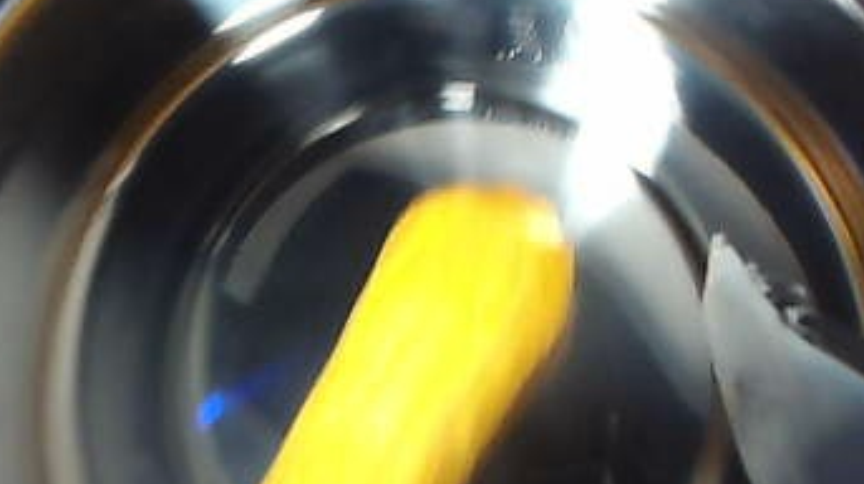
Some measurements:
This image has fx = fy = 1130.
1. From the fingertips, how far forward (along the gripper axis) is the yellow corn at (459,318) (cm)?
about 8.3 cm
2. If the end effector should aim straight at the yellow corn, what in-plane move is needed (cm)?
right: 2.8 cm, then down: 5.7 cm
